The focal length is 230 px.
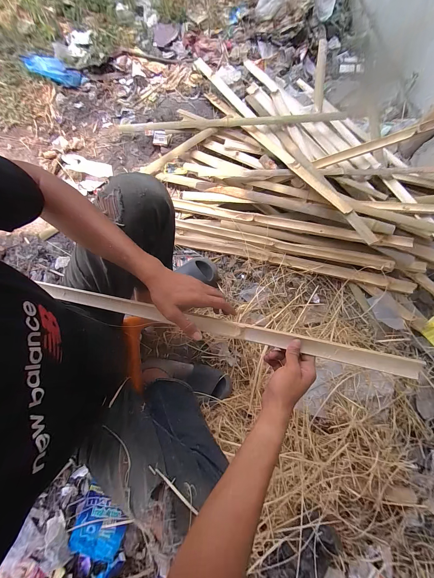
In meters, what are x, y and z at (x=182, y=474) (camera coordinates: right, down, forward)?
(-0.057, 0.305, 0.370)

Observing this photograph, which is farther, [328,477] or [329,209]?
[329,209]

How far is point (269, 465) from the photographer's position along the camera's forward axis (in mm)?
320

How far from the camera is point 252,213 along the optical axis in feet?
2.762

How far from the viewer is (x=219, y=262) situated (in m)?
0.871

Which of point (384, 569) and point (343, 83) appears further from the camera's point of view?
point (343, 83)

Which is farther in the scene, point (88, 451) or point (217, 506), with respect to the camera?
point (88, 451)

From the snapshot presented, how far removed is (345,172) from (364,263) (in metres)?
0.324

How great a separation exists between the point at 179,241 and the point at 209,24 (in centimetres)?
115.6

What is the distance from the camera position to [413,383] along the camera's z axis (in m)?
0.742

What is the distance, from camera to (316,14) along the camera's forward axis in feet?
3.518

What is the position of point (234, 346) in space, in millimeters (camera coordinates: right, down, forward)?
(60, 195, 767)

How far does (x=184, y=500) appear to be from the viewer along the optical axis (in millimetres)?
336

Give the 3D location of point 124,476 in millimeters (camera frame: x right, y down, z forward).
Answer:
(-159, 320, 385)

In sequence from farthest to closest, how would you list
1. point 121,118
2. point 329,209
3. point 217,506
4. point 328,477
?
point 121,118
point 329,209
point 328,477
point 217,506

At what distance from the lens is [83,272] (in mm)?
471

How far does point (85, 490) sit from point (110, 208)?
84.6 centimetres

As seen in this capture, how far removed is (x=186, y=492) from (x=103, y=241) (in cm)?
41.5

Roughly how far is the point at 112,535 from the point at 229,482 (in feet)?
2.069

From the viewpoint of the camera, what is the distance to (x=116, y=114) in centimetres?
100.3

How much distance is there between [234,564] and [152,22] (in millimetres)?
1827

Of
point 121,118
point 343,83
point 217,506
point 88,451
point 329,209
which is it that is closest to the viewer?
point 217,506

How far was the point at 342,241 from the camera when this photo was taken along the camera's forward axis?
0.793 metres
